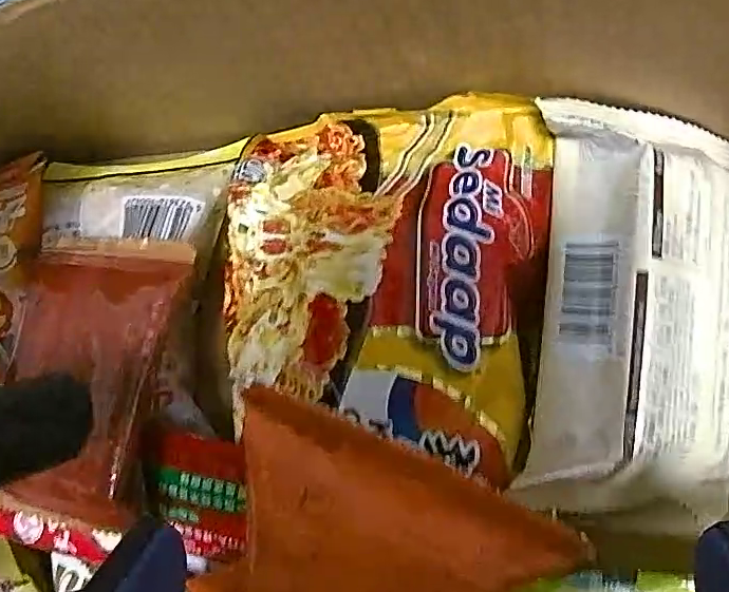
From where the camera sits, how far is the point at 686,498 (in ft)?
0.53

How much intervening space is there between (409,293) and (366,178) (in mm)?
42

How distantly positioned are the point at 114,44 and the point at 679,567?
22.5 centimetres

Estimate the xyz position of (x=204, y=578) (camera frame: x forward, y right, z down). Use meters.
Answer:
(0.180, -0.050, 0.084)

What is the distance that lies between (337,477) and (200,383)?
90mm

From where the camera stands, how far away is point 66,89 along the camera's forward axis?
202 mm

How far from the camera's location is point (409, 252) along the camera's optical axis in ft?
0.59

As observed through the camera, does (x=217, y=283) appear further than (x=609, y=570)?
Yes

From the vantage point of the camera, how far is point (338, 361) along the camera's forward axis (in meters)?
0.18

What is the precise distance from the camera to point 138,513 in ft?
0.63

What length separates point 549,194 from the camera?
0.18 metres

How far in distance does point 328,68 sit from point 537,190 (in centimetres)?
7.0

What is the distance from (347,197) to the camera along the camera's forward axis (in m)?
0.20

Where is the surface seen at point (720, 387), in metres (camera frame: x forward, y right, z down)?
(0.155, 0.095, 0.024)

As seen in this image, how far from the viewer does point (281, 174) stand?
0.702 feet

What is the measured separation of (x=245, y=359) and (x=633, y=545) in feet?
0.42

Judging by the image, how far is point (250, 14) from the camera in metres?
0.16

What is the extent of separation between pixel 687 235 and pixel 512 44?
6.8cm

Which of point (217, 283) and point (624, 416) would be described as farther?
point (217, 283)

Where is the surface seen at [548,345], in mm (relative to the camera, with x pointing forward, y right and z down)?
(169, 49, 13)
